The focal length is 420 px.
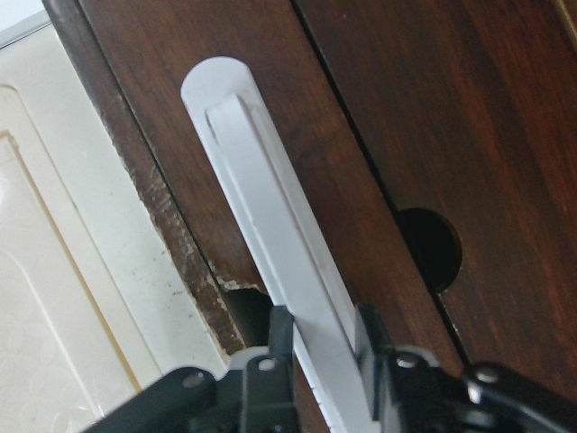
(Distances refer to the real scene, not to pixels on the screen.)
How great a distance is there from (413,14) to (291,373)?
147 millimetres

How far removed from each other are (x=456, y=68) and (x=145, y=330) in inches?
6.80

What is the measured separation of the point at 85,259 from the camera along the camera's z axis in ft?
0.602

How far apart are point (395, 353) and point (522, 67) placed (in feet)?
0.439

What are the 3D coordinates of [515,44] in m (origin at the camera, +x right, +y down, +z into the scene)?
(0.091, -0.070, 0.174)

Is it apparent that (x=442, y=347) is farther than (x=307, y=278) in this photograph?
Yes

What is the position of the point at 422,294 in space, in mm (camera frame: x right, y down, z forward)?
(53, 33, 177)

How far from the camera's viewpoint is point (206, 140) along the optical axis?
6.04 inches

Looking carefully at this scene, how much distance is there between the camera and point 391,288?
0.176 metres

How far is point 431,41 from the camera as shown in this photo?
0.173 meters

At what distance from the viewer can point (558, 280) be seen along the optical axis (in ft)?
0.583

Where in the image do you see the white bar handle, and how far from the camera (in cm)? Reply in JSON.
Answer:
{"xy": [262, 207], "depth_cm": 14.7}

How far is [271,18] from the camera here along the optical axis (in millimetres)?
172

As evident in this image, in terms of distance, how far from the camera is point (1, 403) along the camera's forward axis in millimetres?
188

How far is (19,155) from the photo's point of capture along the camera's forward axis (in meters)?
0.182

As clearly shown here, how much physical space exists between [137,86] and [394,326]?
0.476 ft

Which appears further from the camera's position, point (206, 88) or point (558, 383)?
point (558, 383)

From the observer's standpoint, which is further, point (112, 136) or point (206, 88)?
point (112, 136)

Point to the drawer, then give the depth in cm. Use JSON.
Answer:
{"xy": [434, 118], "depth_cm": 17.4}
